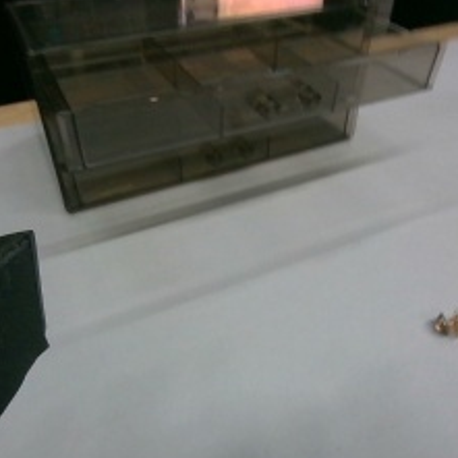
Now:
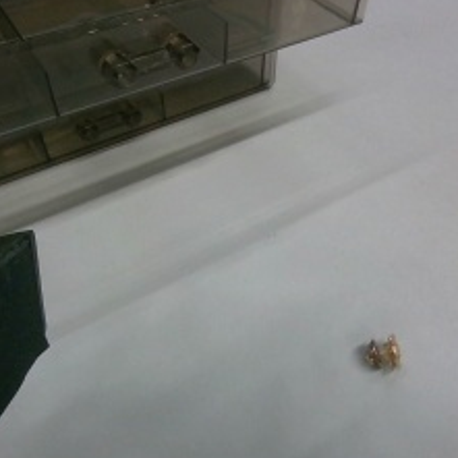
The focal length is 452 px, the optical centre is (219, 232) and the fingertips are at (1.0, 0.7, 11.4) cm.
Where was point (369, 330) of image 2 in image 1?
[439, 308]
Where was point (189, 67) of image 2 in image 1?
[312, 109]
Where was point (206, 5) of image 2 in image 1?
[322, 69]
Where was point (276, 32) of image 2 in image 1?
[360, 94]
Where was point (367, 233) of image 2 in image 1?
[435, 245]
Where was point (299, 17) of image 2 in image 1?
[380, 84]
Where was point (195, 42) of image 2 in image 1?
[319, 92]
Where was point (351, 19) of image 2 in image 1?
[424, 85]
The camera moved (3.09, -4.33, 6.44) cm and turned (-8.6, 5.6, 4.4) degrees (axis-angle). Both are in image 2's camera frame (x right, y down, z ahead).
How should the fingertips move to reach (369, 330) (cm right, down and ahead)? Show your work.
In image 1: (439, 308)
Lens distortion: small
Corrected for the turn = (439, 308) rotated by (8.6, -5.6, -4.4) degrees = (387, 223)
Disparity in y = 223 - 330 = -107 px
Pixels from centre = 223 - 232 = -9 px
Depth = (focal length × move down - pixels from centre × move ahead) / disparity = (452 × (-4.33) - (-9) × 6.44) / (-107) = (-1957.16 - (-57.96)) / (-107) = -1899.2 / (-107) = 17.7 cm
Right of the camera = (x - centre x) × depth / focal length = (369 - 219) × 17.7 / 452 = 5.9 cm
Down from the camera = (y - centre y) × depth / focal length = (330 - 232) × 17.7 / 452 = 3.8 cm
From the fingertips = (right, down, depth) - fingertips = (5.9, 3.8, 17.7) - (1.0, 0.7, 11.4) = (4.9, 3.1, 6.3) cm
Would the fingertips close on that exact spot? no
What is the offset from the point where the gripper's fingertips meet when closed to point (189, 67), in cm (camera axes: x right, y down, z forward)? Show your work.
In image 1: (312, 109)
Lens distortion: small
Corrected for the turn = (312, 109) rotated by (8.6, -5.6, -4.4) degrees = (258, 29)
Disparity in x = 258 - 189 = 69 px
Pixels from centre = 258 - 219 = 39 px
Depth = (focal length × move right - pixels from centre × move ahead) / disparity = (452 × 3.09 - 39 × 6.44) / 69 = (1396.68 - 251.16) / 69 = 1145.52 / 69 = 16.6 cm
Right of the camera = (x - centre x) × depth / focal length = (189 - 219) × 16.6 / 452 = -1.1 cm
Down from the camera = (y - centre y) × depth / focal length = (67 - 232) × 16.6 / 452 = -6.1 cm
From the fingertips = (right, down, depth) - fingertips = (-1.1, -6.1, 16.6) - (1.0, 0.7, 11.4) = (-2.1, -6.8, 5.2) cm
Would the fingertips close on that exact spot? no
